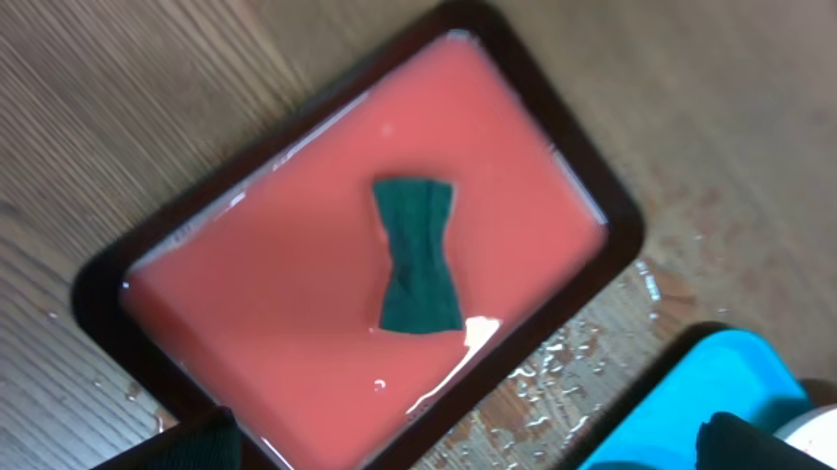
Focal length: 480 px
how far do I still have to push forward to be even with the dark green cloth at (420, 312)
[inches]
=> Close to 6.5 inches.
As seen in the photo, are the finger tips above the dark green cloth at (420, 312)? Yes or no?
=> No.
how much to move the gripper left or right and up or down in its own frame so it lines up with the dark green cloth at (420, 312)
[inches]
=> It's 1.1 inches to the left and 3.0 inches down.
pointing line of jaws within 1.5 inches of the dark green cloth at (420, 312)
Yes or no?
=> no
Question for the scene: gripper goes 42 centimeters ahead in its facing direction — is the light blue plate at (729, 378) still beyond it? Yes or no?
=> no
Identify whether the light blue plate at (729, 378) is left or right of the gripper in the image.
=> Confirmed: right.
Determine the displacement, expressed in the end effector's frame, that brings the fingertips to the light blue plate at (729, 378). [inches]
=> The fingertips will meet the light blue plate at (729, 378) after a gripper-frame move of 7.7 inches to the right, 6.4 inches down and 8.3 inches forward.
